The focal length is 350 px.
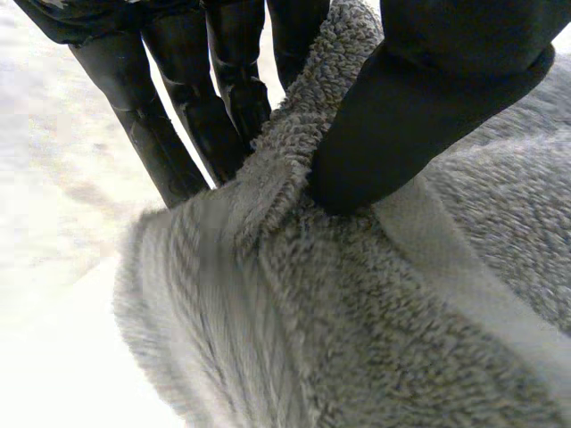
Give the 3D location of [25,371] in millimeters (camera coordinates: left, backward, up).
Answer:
(290, -386, -172)

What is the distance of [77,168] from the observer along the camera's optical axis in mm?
552

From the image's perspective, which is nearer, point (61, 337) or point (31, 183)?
point (61, 337)

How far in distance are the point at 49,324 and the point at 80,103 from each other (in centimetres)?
33.6

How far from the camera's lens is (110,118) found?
0.579m

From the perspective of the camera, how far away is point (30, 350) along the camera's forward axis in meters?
0.427

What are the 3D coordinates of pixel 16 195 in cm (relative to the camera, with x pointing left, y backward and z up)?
(39.3, -50.5, 3.1)

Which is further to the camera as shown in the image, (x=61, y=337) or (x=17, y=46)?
(x=17, y=46)

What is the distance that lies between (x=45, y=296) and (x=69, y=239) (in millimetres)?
92

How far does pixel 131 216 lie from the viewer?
23.77 inches

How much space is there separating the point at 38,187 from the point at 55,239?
82 mm

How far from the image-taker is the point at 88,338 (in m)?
0.366

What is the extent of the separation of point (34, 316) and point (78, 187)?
20.5 centimetres

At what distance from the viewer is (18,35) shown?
50.3cm

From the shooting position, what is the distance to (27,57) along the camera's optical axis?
0.509 meters

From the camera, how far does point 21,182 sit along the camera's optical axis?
508mm

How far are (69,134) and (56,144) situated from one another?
2.4 centimetres

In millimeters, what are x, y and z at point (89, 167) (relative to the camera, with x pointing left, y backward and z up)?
(318, -562, 81)

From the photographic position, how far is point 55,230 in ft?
1.759

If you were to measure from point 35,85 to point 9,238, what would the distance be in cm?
23.0
